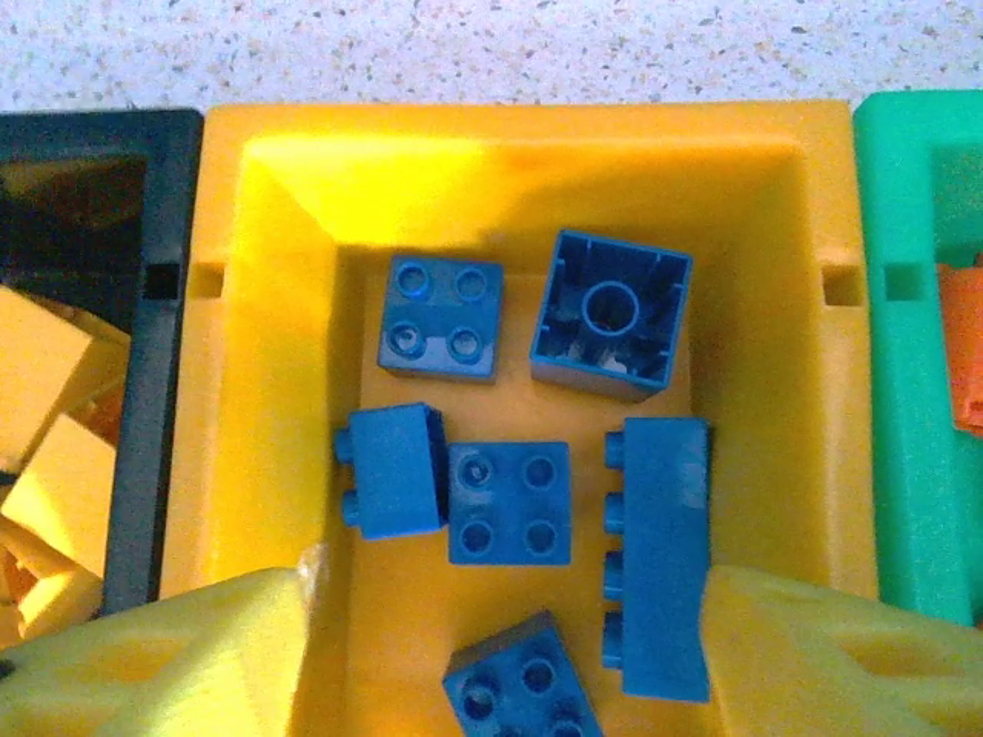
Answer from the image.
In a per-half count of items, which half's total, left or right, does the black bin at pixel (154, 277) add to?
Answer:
Left.
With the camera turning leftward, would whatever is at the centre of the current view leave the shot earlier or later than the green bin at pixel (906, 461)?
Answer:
Later.
